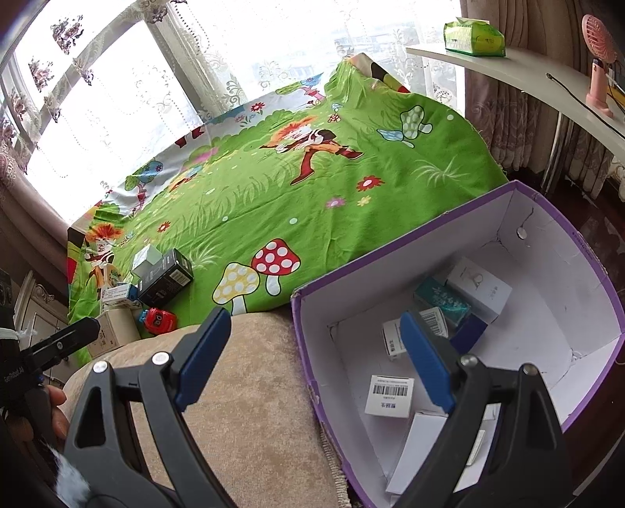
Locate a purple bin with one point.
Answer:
[586,250]

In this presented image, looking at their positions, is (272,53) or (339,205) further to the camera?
(272,53)

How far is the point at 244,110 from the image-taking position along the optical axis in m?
0.619

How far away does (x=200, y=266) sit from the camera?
0.304 metres

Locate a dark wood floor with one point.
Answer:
(593, 211)

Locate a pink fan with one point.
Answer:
(600, 58)

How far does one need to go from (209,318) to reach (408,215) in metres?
0.215

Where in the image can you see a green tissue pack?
(473, 37)

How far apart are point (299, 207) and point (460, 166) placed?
0.218 m

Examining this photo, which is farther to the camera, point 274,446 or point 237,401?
point 237,401

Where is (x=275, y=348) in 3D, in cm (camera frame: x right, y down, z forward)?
(-3.5, 9.1, 19.1)

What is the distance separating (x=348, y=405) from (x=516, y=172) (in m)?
1.239

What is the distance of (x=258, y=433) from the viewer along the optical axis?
111 mm

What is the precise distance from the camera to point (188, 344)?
0.078m

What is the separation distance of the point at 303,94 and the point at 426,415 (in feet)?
2.351

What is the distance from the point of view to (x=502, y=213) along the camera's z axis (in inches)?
9.77

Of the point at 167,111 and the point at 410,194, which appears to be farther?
the point at 167,111

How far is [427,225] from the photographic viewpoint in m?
0.218

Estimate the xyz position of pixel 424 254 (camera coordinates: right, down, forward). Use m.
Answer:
(0.120, 0.013, 0.249)

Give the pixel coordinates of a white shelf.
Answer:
[538,78]

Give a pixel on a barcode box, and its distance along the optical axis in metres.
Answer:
[390, 395], 0.174 metres

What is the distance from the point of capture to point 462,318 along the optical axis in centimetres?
23.1

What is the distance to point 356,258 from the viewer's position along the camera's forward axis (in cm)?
23.5
